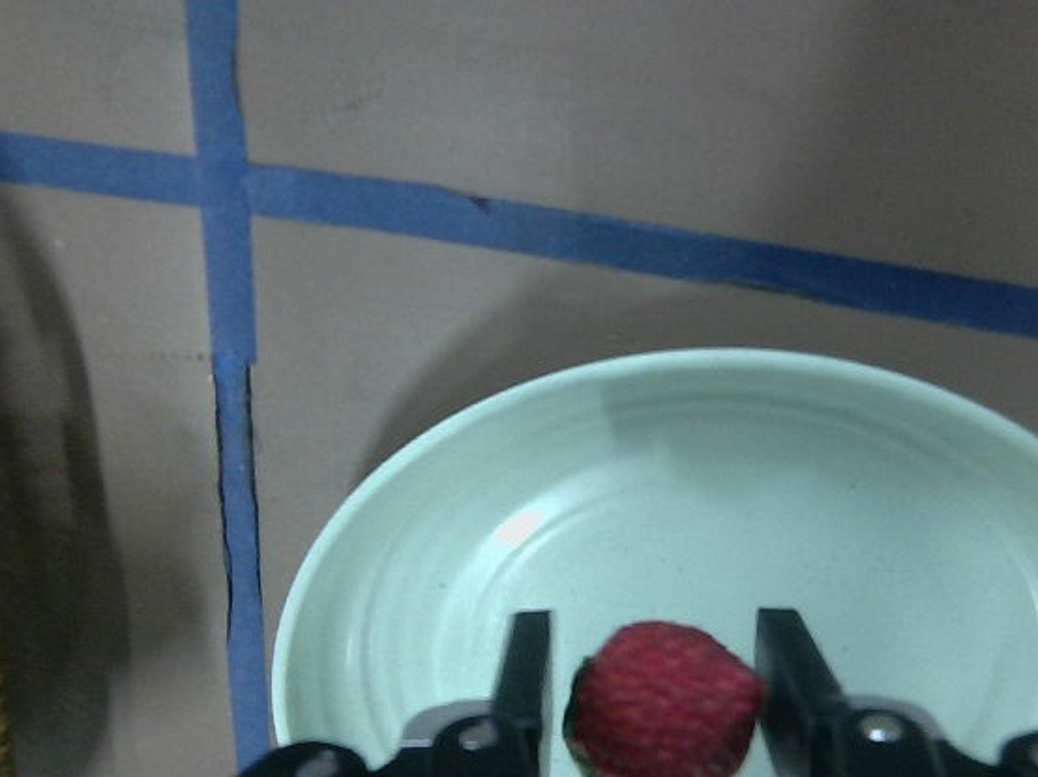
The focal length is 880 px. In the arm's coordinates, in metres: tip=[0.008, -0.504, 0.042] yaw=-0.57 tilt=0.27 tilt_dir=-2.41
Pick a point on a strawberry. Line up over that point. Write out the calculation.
Strawberry: at (664, 710)
Going straight down, the gripper lands at: (660, 659)
Offset right in the image ≈ 0.001 m
Offset up in the image ≈ 0.002 m
Image right, in the arm's axes = (cos(yaw), sin(yaw)) = (cos(-0.57), sin(-0.57)) = (0.842, -0.540)
Image up, in the arm's axes = (-sin(yaw), cos(yaw)) = (0.540, 0.842)
Move = offset right × image right + offset up × image up = 0.001 × (0.842, -0.540) + 0.002 × (0.540, 0.842) = (0.002, 0.001) m
Target = tip + move = (0.008, -0.504) + (0.002, 0.001) = (0.010, -0.503) m
Distance to move = √(0.002² + 0.001²) = 0.002 m
Lined up before moving (within 0.02 m)? 0.002 < 0.02, so yes
